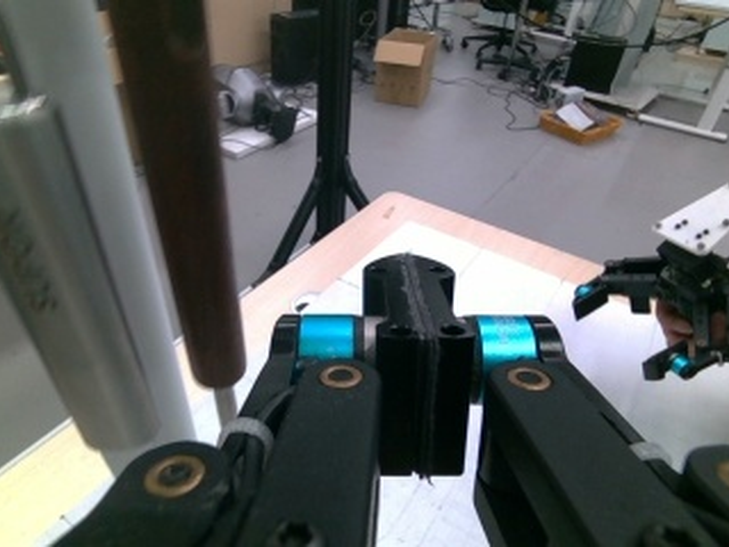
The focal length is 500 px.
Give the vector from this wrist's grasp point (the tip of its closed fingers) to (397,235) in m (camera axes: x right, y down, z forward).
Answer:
(0.044, -0.065, 0.656)

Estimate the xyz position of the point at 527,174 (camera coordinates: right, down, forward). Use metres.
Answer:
(0.814, -0.495, 2.481)

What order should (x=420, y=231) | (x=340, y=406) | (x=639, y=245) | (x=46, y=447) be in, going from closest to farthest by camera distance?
1. (x=340, y=406)
2. (x=46, y=447)
3. (x=420, y=231)
4. (x=639, y=245)

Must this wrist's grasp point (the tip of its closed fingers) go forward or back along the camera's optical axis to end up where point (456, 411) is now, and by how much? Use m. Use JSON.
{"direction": "back", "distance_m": 0.029}

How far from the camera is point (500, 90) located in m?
3.535

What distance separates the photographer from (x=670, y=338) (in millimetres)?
515

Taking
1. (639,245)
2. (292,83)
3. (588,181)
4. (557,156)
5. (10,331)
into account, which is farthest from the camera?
(292,83)

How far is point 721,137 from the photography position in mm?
3010

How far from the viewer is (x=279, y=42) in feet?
10.328

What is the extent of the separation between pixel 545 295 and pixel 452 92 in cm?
303.9

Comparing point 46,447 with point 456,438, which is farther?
point 46,447

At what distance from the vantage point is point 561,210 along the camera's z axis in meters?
2.216

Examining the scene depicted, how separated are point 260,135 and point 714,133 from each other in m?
2.722

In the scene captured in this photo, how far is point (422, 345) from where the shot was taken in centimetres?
8.2

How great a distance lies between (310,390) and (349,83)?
155.4 cm

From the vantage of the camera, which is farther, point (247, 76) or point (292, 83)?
point (292, 83)

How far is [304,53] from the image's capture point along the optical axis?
325.0cm

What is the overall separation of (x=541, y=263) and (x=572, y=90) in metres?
2.831

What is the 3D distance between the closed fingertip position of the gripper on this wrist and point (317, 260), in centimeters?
61.8

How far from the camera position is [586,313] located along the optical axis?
1.795 feet

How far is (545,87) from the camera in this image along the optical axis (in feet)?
11.154

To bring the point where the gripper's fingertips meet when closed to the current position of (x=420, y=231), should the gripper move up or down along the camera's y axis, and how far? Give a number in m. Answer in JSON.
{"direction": "up", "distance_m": 0.074}

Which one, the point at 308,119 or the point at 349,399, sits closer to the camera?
the point at 349,399

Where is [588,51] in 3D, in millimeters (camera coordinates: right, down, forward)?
(1493, -1478, 3292)

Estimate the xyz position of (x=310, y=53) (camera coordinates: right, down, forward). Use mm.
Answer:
(-357, -1468, 3284)

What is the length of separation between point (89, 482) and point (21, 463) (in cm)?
8.3

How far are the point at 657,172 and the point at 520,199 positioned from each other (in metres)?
0.915
